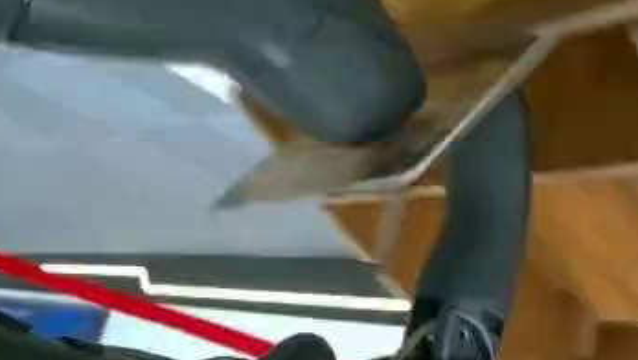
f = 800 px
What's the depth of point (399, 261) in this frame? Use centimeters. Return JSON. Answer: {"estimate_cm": 22.0}
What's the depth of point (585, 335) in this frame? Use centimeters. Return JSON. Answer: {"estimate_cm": 26.9}
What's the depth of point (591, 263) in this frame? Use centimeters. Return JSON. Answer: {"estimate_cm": 24.8}
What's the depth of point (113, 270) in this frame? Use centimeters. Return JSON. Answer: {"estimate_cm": 438.8}
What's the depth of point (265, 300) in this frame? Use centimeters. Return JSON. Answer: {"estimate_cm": 364.0}
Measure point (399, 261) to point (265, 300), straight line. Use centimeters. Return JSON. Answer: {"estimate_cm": 346.9}
